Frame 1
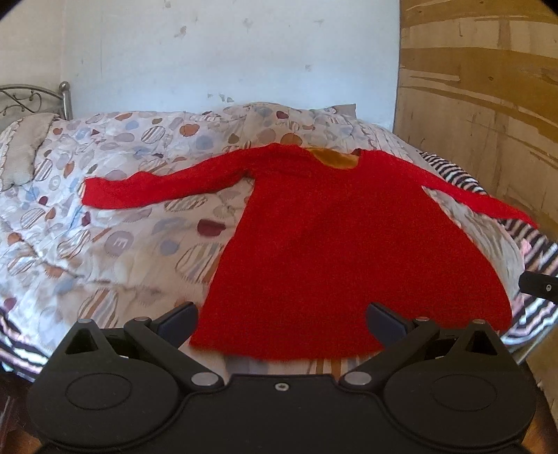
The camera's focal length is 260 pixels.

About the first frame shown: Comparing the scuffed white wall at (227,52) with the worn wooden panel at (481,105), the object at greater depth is the scuffed white wall.
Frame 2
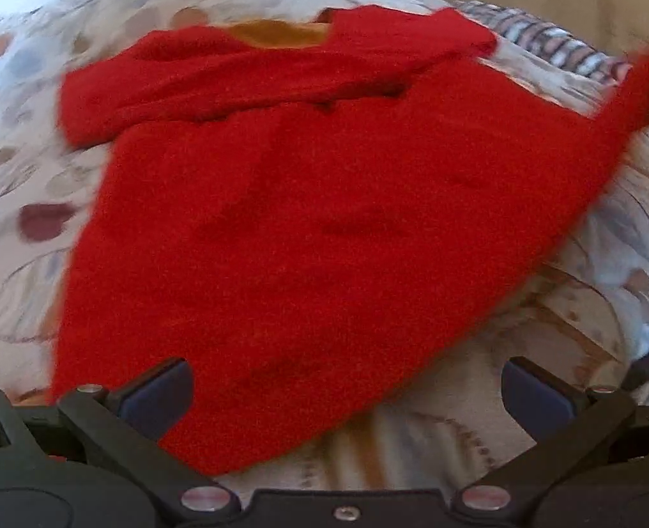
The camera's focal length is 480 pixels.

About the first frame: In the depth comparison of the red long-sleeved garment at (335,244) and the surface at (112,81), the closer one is the red long-sleeved garment at (335,244).
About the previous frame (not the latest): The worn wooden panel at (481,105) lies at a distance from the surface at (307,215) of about 1027 mm.
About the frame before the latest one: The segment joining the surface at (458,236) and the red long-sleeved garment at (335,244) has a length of 214 mm.
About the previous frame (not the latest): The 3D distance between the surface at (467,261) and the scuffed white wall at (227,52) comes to 1615 mm.
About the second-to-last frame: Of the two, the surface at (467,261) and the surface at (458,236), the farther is the surface at (458,236).
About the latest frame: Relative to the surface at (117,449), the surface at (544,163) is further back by 204 mm.
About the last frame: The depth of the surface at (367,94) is 380 mm.
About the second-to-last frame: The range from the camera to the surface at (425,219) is 392 mm.
